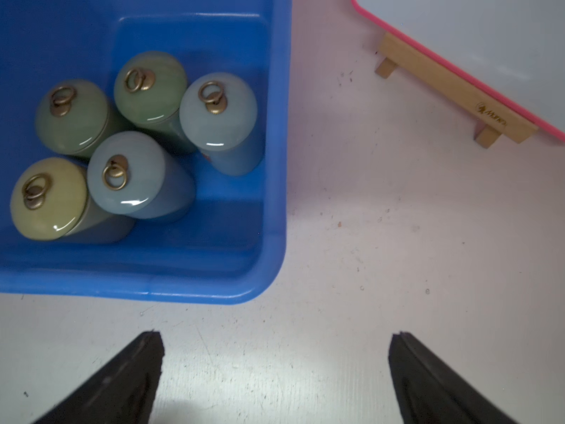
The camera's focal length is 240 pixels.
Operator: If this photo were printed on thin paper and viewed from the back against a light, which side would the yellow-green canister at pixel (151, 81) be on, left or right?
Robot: right
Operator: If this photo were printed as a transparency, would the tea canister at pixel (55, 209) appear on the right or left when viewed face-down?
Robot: right
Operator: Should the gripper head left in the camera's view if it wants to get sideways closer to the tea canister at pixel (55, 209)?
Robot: yes
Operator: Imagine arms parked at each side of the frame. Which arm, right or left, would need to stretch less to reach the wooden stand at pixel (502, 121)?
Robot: right
